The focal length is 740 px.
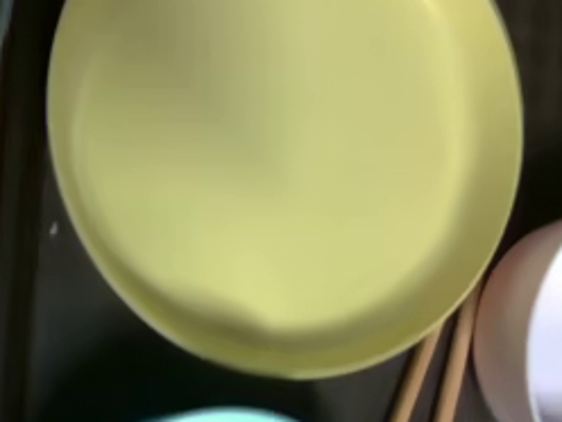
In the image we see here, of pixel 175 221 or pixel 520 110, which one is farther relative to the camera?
pixel 520 110

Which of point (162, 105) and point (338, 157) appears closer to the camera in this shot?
point (162, 105)

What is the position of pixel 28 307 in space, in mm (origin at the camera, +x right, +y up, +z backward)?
(-86, -33, -241)

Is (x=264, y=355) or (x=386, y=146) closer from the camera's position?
(x=264, y=355)

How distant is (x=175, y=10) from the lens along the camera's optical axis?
0.875 ft

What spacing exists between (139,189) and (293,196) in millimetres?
60

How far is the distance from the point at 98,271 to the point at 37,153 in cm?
4.5

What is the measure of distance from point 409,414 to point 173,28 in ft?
0.579

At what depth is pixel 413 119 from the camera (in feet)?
1.003

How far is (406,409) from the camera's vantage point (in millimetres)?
299

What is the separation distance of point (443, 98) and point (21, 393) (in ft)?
0.653

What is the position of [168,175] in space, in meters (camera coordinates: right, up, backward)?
(-0.041, 0.012, -0.263)

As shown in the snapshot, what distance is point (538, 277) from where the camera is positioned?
0.281 metres

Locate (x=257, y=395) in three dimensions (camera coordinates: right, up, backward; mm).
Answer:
(-10, -70, -276)

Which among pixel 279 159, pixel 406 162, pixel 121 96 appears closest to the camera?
pixel 121 96

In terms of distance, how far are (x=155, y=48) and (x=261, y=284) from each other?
0.310ft

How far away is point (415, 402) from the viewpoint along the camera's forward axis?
30.4cm

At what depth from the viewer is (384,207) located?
0.299 m

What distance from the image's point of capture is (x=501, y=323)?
29.5 cm

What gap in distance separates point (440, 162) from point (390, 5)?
65 millimetres

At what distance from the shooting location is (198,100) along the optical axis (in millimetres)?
269

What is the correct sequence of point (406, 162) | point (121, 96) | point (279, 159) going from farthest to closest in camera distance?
point (406, 162) > point (279, 159) > point (121, 96)

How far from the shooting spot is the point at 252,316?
27.5cm
